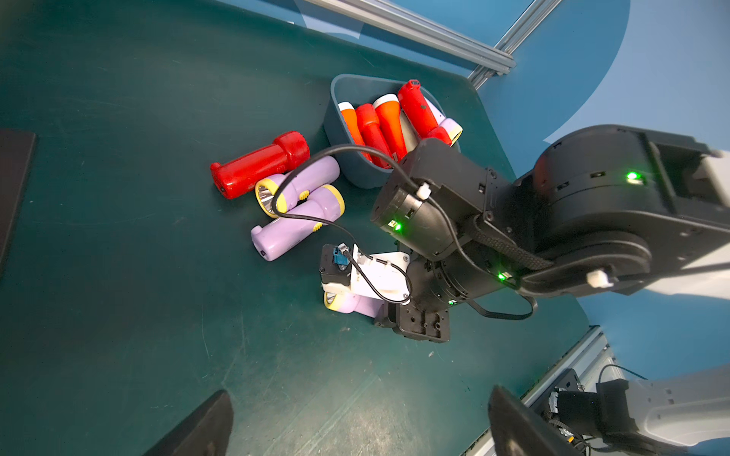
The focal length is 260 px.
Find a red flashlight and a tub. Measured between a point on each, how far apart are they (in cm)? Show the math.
Red flashlight: pixel (261, 164), depth: about 30.9 cm
Tub: pixel (348, 162), depth: about 38.0 cm
Offset across the image: about 10.5 cm
Depth offset = 38.0 - 30.9 = 7.1 cm
Distance = sqrt(offset across the image^2 + depth offset^2) = sqrt(10.5^2 + 7.1^2) = 12.7 cm
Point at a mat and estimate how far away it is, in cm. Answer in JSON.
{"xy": [118, 276], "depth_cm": 23.7}
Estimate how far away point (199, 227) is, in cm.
28.2
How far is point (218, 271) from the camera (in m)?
0.276
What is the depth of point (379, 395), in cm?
31.6
